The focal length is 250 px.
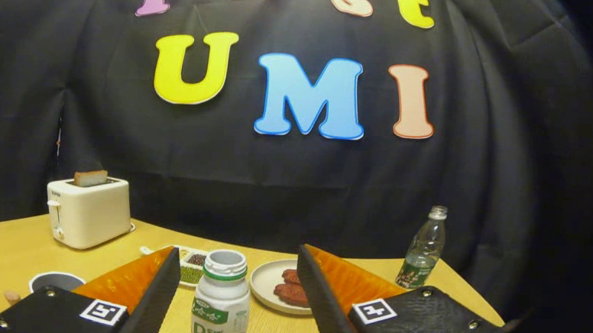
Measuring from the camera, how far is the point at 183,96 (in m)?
0.82

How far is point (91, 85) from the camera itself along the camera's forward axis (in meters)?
0.83

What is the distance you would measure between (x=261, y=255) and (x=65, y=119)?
1.22 meters

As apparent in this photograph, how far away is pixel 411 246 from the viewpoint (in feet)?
1.31

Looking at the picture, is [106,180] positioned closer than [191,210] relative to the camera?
Yes

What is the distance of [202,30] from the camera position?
32.04 inches

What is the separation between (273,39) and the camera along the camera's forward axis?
2.647 ft

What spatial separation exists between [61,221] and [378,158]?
3.165 ft

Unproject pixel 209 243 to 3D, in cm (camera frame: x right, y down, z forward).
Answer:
(-23.3, 25.2, 64.6)

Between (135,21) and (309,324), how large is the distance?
4.717 ft

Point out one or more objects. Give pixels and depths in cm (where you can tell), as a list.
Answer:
- plate (273,284): 45.5 cm
- bottle (221,308)
- cup (56,281): 16.8 cm
- toaster (89,212): 44.5 cm

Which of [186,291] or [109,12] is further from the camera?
[109,12]

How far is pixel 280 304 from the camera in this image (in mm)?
360

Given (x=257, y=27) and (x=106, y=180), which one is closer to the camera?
(x=106, y=180)

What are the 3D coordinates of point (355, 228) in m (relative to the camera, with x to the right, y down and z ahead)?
(0.216, 0.249, 0.847)

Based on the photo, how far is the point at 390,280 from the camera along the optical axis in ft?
1.69

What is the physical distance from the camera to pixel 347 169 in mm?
834

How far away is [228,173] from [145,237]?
0.36 metres
